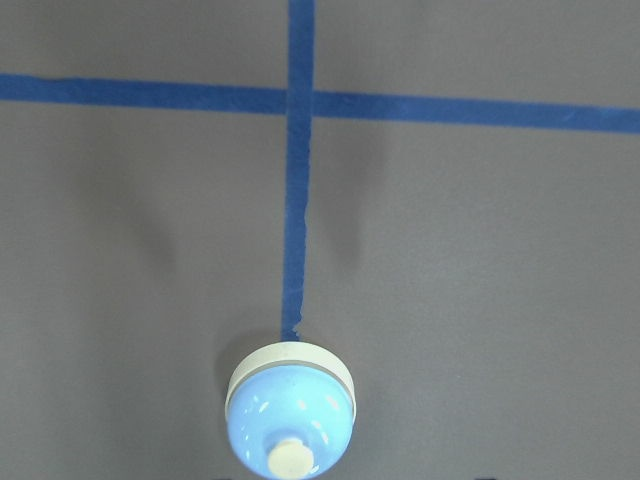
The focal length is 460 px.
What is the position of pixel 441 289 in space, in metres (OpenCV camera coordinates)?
(0.053, 0.021, 0.204)

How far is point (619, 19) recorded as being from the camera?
161mm

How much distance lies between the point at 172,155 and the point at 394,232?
93 millimetres

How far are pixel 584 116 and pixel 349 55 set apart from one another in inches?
3.63

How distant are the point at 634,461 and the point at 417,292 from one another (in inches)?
6.25

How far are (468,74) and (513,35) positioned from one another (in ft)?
0.063

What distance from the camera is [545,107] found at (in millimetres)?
174

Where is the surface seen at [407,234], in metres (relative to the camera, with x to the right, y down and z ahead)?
(0.036, -0.003, 0.193)

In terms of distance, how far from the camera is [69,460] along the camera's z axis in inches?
9.28

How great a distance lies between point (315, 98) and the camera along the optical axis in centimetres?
17.1

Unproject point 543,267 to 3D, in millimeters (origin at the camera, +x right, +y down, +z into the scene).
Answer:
(96, 11, 200)

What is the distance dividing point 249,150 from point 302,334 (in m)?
0.086

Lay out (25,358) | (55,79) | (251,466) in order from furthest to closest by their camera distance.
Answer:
(25,358), (251,466), (55,79)

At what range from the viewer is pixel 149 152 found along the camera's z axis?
0.581 ft

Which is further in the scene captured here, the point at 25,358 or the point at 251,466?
the point at 25,358

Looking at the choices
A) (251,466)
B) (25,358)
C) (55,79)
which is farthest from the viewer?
(25,358)

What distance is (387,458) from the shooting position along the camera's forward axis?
9.38 inches

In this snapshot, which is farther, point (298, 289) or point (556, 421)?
point (556, 421)

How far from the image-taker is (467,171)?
183mm

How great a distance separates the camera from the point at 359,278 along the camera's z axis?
0.658 ft

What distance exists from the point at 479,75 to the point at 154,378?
19.1 centimetres

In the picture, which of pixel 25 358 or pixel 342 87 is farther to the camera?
pixel 25 358

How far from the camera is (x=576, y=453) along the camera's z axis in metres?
0.239
